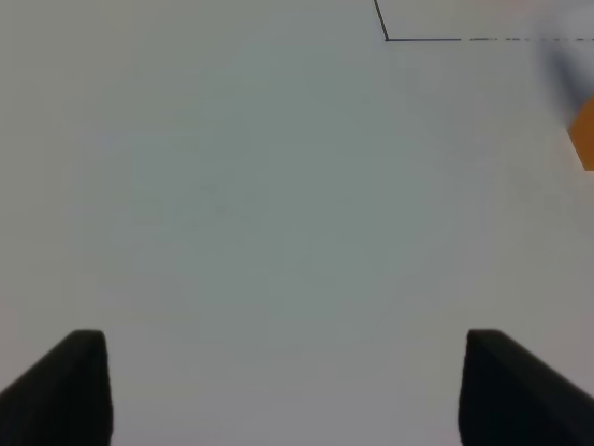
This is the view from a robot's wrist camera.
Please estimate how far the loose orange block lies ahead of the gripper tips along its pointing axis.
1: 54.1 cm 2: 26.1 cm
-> 2
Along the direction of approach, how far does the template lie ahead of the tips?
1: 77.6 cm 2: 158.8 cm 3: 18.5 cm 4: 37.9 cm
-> 4
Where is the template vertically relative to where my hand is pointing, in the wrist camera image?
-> Up by 1.1 cm.
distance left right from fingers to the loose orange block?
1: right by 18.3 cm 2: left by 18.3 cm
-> 1
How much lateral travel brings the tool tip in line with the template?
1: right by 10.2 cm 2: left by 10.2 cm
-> 1
